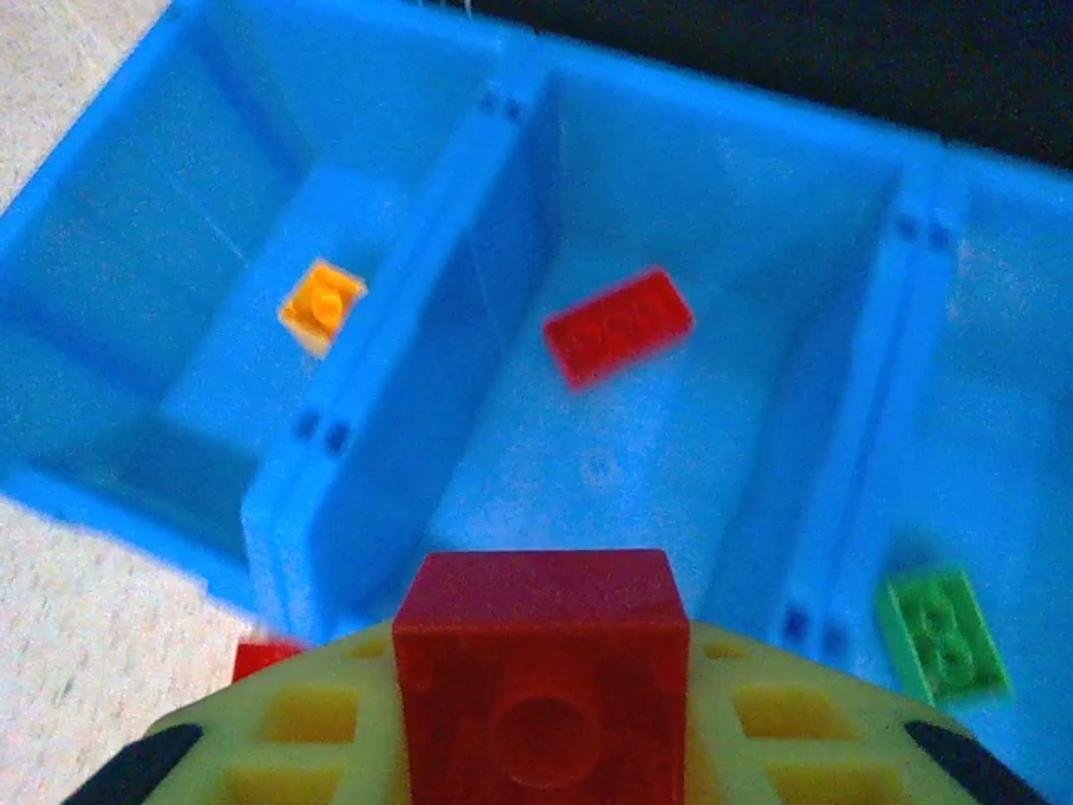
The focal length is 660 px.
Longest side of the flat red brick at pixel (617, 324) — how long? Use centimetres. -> 6.7 cm
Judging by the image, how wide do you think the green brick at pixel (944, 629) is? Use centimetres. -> 3.8 cm
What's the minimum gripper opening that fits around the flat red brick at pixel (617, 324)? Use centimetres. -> 3.6 cm
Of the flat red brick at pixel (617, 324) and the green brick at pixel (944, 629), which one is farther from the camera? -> the flat red brick
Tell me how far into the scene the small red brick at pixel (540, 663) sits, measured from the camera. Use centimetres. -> 6.3 cm
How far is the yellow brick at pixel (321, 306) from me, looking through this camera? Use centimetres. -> 29.5 cm
